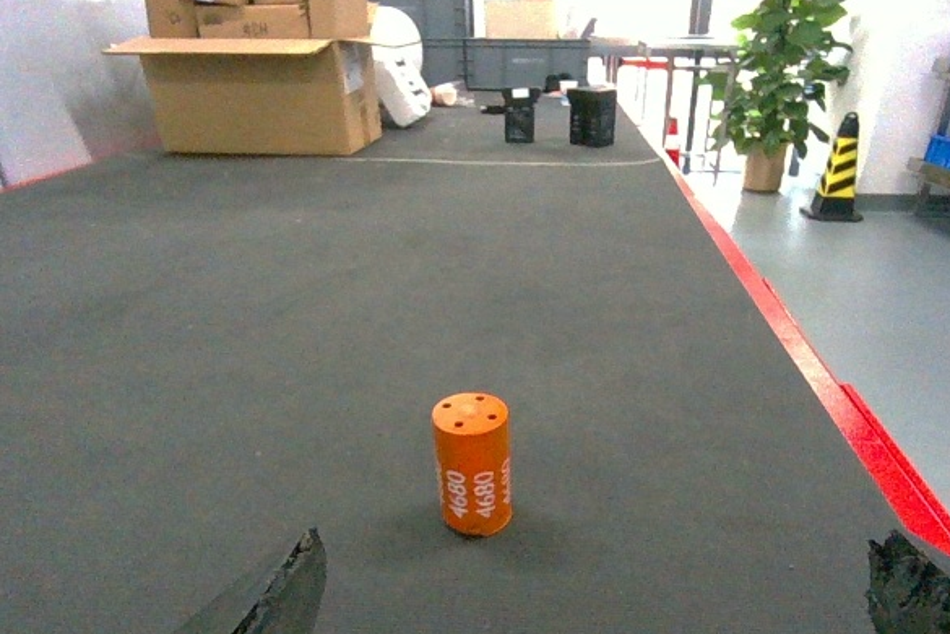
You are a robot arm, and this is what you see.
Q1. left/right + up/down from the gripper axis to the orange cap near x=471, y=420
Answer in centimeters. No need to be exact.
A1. 5 cm to the left / 14 cm down

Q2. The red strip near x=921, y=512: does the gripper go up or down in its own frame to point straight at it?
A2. down

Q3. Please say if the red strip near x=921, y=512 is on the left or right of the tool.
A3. right

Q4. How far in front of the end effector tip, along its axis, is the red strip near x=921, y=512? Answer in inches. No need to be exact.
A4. around 10 in

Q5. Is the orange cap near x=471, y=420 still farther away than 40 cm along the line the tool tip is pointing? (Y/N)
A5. N

